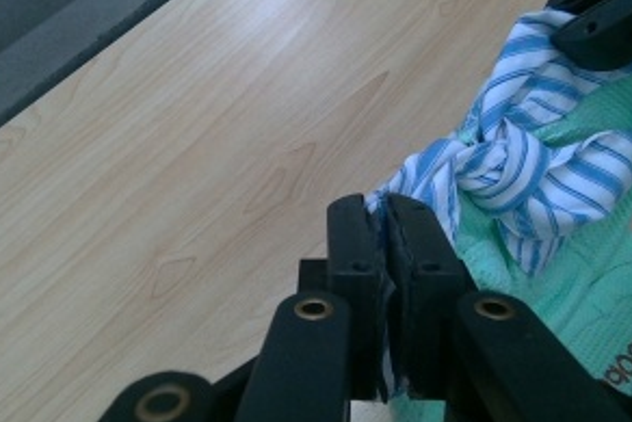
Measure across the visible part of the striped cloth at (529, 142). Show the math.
True size: about 4.8 cm
Endpoints: (477, 98), (608, 211)
Size in the image = sqrt((608 - 477)^2 + (211 - 98)^2) = 173 px
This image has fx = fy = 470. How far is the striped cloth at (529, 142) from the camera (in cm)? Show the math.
Depth = focal length * true size / size in the image = 470 * 4.8 / 173 = 13.0 cm
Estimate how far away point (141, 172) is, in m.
0.296
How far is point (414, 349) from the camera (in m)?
0.076
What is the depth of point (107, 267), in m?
0.268
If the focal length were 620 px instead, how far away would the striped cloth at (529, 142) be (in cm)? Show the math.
Depth = focal length * true size / size in the image = 620 * 4.8 / 173 = 17.2 cm
